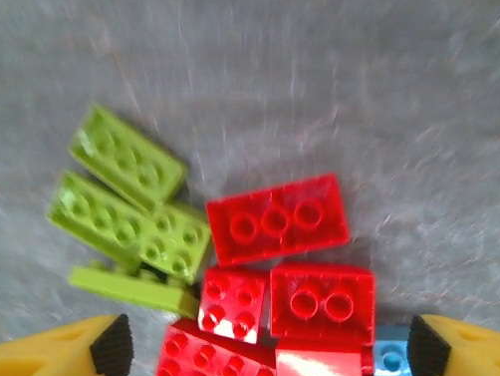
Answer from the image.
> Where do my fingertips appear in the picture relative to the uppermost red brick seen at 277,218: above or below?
below
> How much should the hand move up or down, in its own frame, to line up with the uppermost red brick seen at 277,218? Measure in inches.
0.9 down
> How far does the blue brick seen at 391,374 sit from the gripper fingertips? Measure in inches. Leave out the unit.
4.2
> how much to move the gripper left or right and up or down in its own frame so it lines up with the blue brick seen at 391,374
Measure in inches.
2.1 right, 3.0 down
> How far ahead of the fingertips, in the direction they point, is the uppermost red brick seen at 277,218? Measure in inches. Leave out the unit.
3.6
